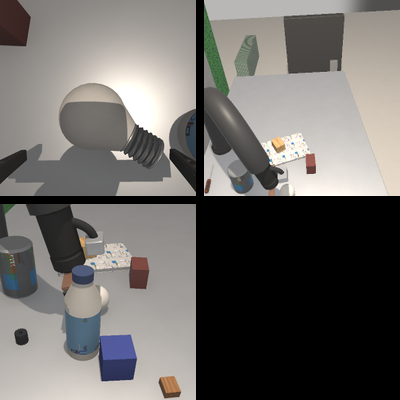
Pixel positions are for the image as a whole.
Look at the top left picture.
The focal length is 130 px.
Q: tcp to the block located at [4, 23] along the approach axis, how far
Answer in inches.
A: 1.0 in
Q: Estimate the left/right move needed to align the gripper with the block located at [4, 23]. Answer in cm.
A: left: 8.5 cm
